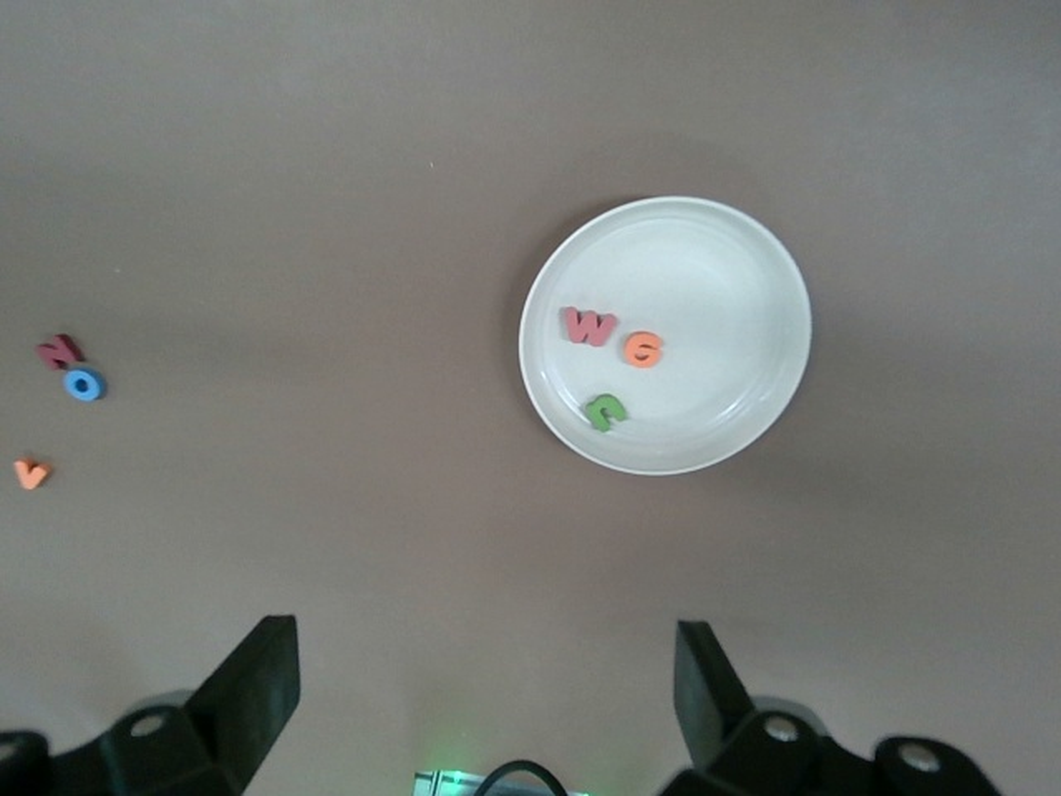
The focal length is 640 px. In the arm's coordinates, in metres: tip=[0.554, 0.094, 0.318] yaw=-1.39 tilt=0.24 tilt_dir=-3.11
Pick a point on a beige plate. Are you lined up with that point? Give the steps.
Beige plate: at (730, 282)
Where the gripper would land: (529, 337)
Gap right in the image ≈ 0.138 m
Gap up in the image ≈ 0.035 m
Image right, in the arm's axes = (cos(yaw), sin(yaw)) = (cos(-1.39), sin(-1.39)) = (0.180, -0.984)
Image up, in the arm's axes = (-sin(yaw), cos(yaw)) = (0.984, 0.180)
Move = gap right * image right + gap up * image up = 0.138 * (0.180, -0.984) + 0.035 * (0.984, 0.180) = (0.059, -0.129) m
New position = tip + move = (0.554, 0.094) + (0.059, -0.129) = (0.613, -0.035) m
Distance to move = sqrt(0.059^2 + (-0.129)^2) = 0.142 m
Lined up (within 0.02 m)? 0.142 >= 0.02, so no
